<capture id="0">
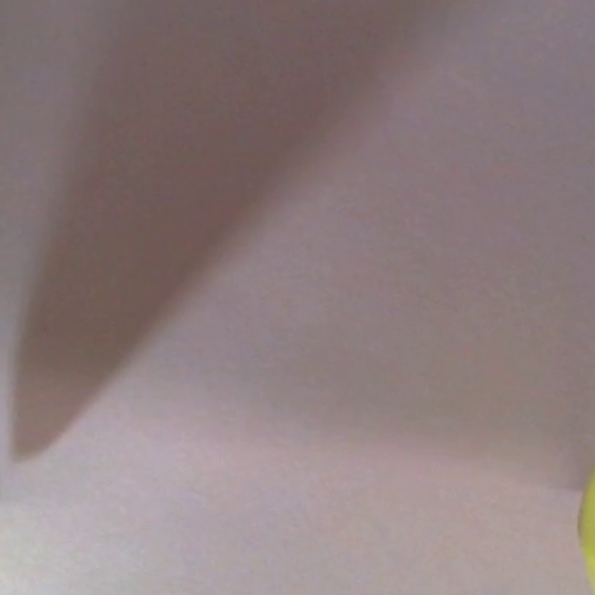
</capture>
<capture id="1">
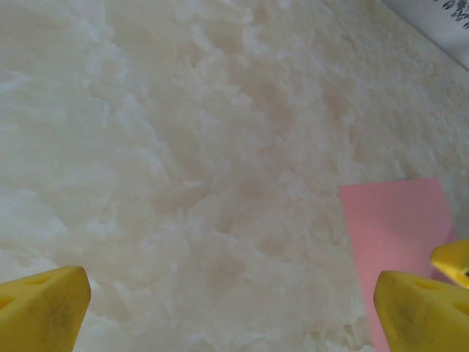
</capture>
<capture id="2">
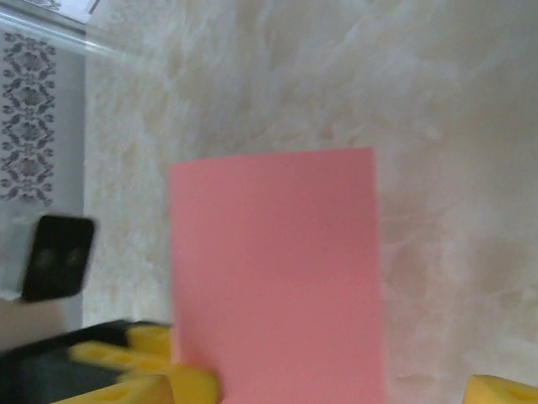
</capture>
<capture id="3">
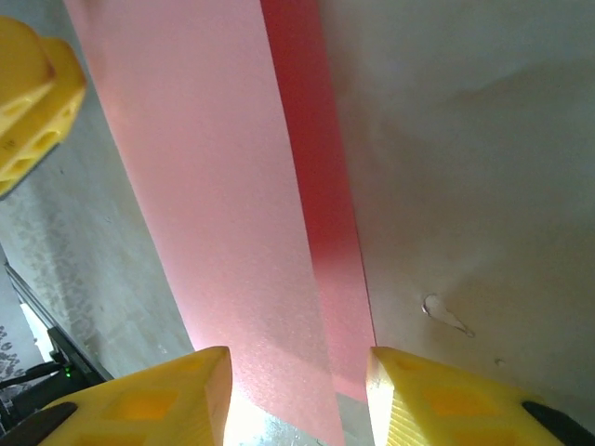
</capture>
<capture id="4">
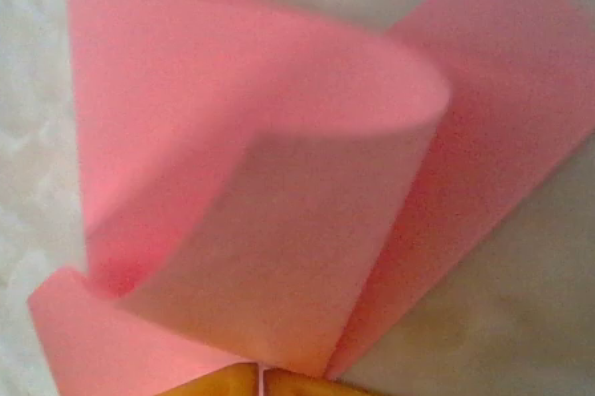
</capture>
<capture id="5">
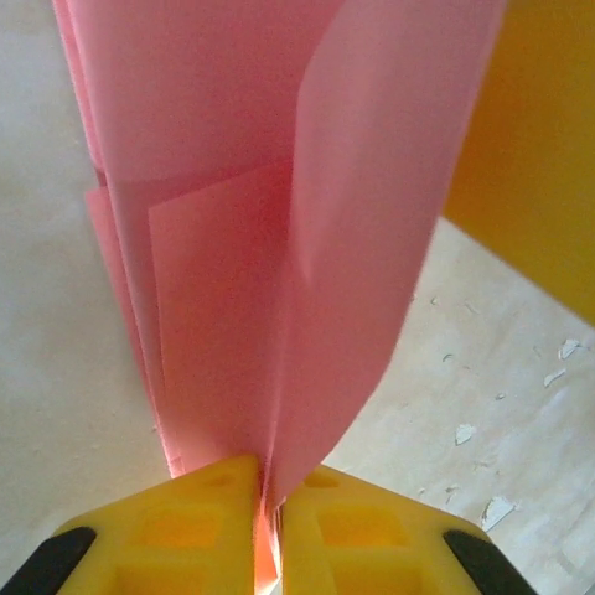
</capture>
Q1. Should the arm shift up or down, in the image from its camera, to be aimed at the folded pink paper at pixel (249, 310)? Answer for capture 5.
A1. Shift up, then it points at the folded pink paper at pixel (249, 310).

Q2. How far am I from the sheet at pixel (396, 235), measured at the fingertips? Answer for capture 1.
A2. That's about 10.5 inches.

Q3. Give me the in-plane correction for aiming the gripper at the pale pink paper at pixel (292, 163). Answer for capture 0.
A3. Shift 0.0 inches to the right and 1.7 inches up.

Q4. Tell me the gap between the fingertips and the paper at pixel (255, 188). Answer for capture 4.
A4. approx 1.5 inches

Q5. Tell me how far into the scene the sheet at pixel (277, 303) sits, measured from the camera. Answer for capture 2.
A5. About 6.3 inches from the camera.

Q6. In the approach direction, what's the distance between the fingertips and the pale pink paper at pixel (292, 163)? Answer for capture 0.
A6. 0.3 inches along the approach axis.

